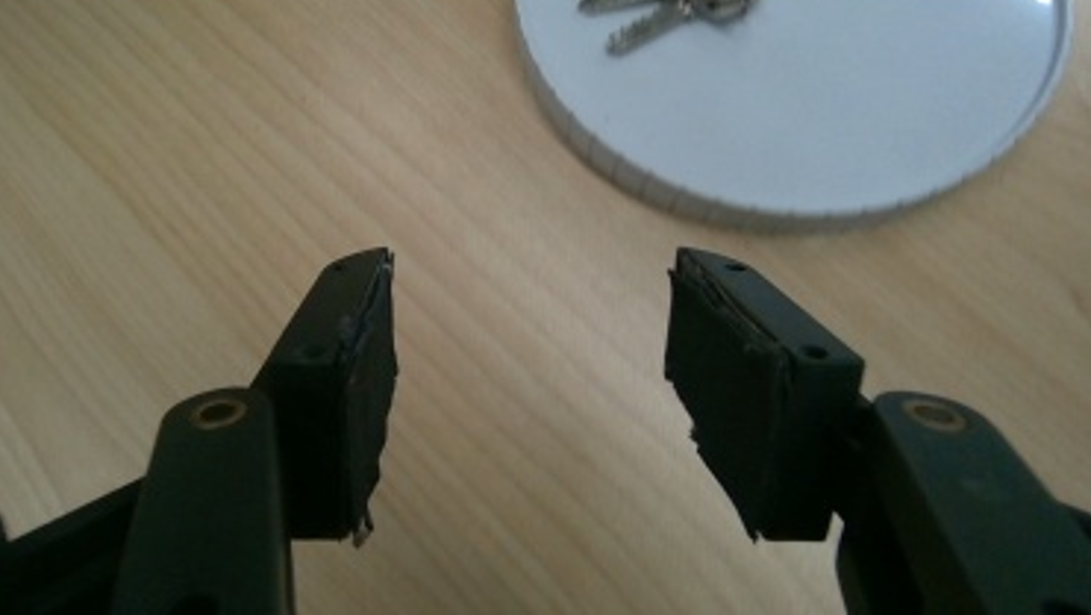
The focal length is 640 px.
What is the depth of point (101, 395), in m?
0.19
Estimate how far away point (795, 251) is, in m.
0.19
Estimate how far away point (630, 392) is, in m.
0.18
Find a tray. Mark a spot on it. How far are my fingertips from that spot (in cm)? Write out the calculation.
Where the fingertips would meet: pixel (528, 298), depth ≈ 11.2 cm
Tray: pixel (883, 98), depth ≈ 18.9 cm
Ahead = object depth - fingertip depth = 18.9 - 11.2 = 7.7 cm
Right of the fingertips ≈ 11.2 cm
Down from the fingertips ≈ -5.5 cm
Total distance = sqrt(ahead^2 + right^2 + down^2) = sqrt(7.7^2 + 11.2^2 + (-5.5)^2) = 14.7 cm
